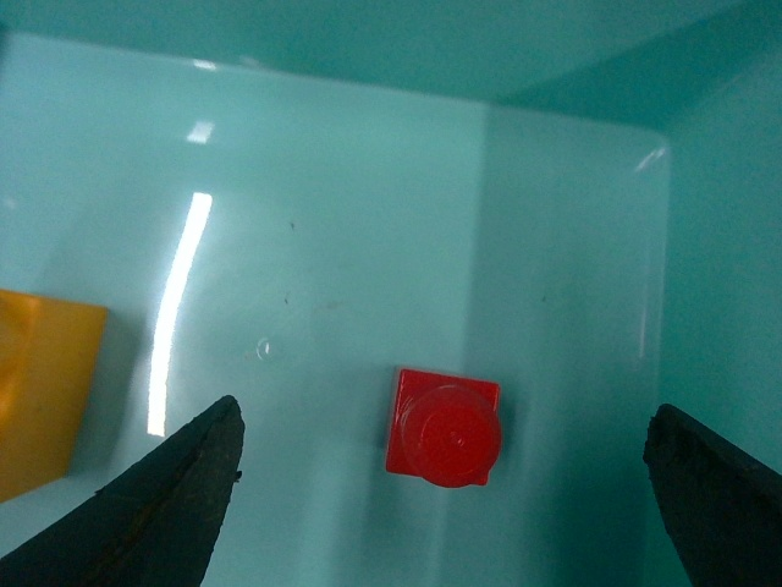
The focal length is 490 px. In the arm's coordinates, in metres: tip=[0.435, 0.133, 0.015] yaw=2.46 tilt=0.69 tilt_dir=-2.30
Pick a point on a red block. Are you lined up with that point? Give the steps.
Red block: pixel (445, 428)
Going straight down, the gripper lands at: (424, 408)
Gap right in the picture: about 0.006 m
Gap up in the picture: about -0.006 m
Picture right, in the arm's axes = (cos(yaw), sin(yaw)) = (cos(2.46), sin(2.46)) = (-0.777, 0.630)
Picture up, in the arm's axes = (-sin(yaw), cos(yaw)) = (-0.630, -0.777)
Move = gap right * picture right + gap up * picture up = 0.006 * (-0.777, 0.630) + (-0.006) * (-0.630, -0.777) = (-0.001, 0.008) m
Goal = tip + move = (0.435, 0.133) + (-0.001, 0.008) = (0.434, 0.141) m
Length of the move = sqrt((-0.001)^2 + 0.008^2) = 0.008 m
Lined up (within 0.02 m)? 0.008 < 0.02, so yes
